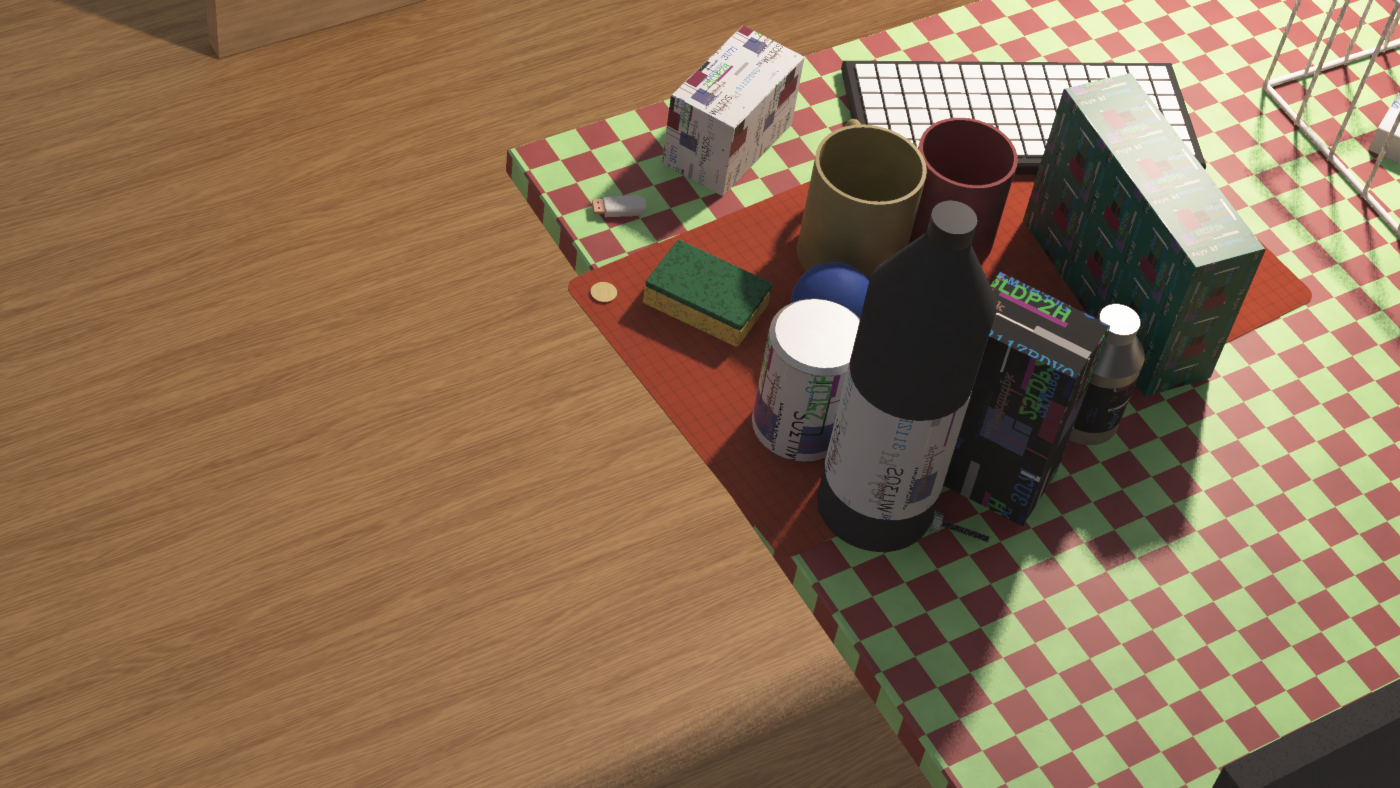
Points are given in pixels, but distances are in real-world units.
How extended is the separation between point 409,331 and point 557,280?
216 mm

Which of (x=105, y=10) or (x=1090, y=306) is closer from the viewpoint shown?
(x=1090, y=306)

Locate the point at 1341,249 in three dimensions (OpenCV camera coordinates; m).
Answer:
(0.545, -0.123, 1.973)

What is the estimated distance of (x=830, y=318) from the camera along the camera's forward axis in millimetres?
1709

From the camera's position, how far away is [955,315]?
60.25 inches

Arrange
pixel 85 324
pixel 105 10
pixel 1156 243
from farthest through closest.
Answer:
pixel 105 10
pixel 85 324
pixel 1156 243

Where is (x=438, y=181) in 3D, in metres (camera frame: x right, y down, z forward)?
(-0.358, -0.291, 3.180)

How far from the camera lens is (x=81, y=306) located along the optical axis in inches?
116.96

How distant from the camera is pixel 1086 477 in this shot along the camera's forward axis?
70.20 inches

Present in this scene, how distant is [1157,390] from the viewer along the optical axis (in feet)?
6.036

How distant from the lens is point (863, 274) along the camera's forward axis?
182.0cm

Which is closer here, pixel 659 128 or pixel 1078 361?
pixel 1078 361

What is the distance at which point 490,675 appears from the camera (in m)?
2.686

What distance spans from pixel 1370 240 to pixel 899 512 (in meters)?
0.569

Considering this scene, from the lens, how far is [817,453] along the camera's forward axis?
175.1 cm

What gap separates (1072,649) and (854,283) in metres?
0.330

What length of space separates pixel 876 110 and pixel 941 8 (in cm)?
158.4
